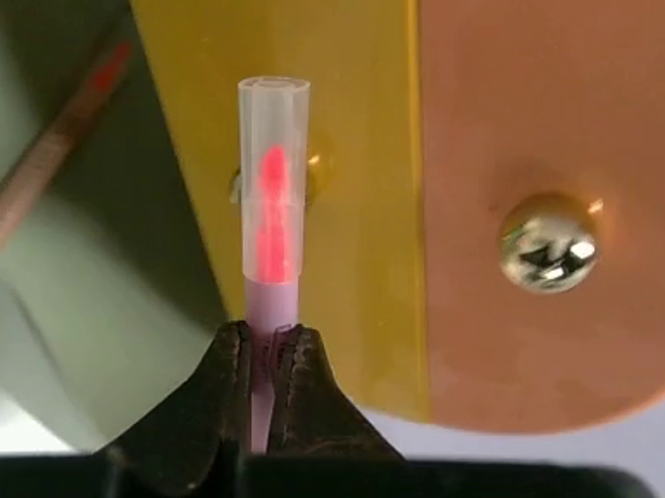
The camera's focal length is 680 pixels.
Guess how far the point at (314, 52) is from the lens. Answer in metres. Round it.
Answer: 0.16 metres
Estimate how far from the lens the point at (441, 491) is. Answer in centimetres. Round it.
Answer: 3 centimetres
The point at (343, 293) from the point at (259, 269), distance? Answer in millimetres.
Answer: 81 millimetres
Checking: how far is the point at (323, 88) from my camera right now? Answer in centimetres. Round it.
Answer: 16 centimetres
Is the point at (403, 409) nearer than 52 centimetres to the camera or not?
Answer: Yes
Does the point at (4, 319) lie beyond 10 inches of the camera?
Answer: No
